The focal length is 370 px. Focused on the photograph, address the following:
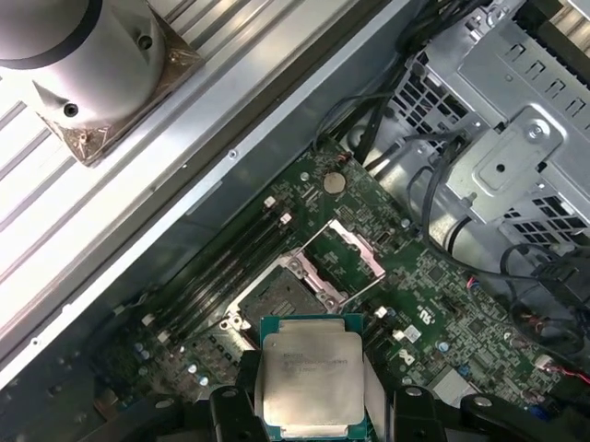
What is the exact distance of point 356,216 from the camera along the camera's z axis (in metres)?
0.334

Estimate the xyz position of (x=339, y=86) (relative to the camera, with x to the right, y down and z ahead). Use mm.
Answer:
(33, -99, 260)

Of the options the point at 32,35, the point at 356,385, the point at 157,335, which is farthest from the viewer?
the point at 157,335

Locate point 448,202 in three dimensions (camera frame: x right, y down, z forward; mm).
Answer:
(148, -22, 347)

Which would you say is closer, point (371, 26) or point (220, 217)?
point (371, 26)

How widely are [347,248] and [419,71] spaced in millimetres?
156

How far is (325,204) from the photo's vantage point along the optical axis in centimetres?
33.5

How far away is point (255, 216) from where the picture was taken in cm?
33.3

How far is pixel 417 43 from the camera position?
0.274 m

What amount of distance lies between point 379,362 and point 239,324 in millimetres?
203

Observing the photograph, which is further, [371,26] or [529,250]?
[529,250]

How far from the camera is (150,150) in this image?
0.366 meters

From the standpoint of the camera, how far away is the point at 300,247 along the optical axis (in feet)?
1.090

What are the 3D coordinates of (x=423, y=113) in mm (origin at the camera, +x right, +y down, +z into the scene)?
(112, -96, 313)

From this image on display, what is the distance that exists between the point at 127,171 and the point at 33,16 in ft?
0.490

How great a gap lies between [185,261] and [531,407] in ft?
1.089

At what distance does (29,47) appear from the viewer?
0.847 feet

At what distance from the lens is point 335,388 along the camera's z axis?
0.152 meters

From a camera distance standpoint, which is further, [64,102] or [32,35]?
[64,102]

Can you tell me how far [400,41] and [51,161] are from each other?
0.349 m

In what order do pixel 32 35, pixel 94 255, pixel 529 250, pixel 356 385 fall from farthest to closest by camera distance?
pixel 529 250
pixel 32 35
pixel 94 255
pixel 356 385

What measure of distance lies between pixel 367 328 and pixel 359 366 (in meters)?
0.175

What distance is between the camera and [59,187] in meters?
0.366
